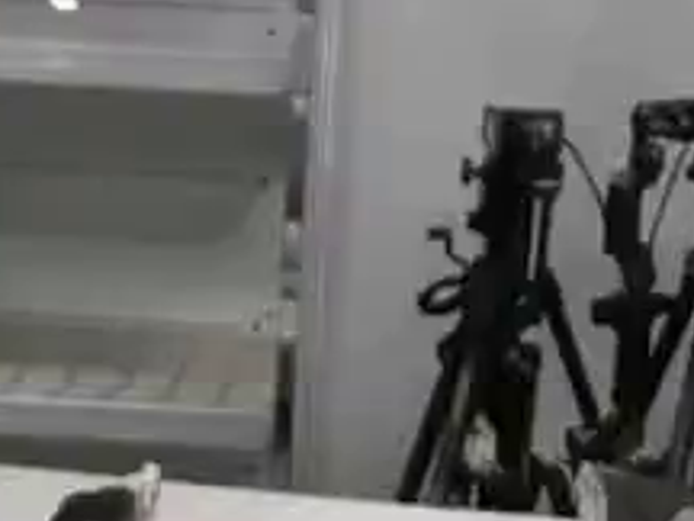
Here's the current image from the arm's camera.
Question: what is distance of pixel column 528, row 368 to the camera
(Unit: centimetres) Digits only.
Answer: 110.9

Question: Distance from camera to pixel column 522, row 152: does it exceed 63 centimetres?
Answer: yes

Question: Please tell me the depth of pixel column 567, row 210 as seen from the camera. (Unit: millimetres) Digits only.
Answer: 1619

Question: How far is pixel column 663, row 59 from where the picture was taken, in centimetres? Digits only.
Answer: 164.1

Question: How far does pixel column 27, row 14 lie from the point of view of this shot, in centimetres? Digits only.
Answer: 145.0

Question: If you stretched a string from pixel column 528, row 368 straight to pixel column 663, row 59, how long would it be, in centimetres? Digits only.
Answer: 74.1

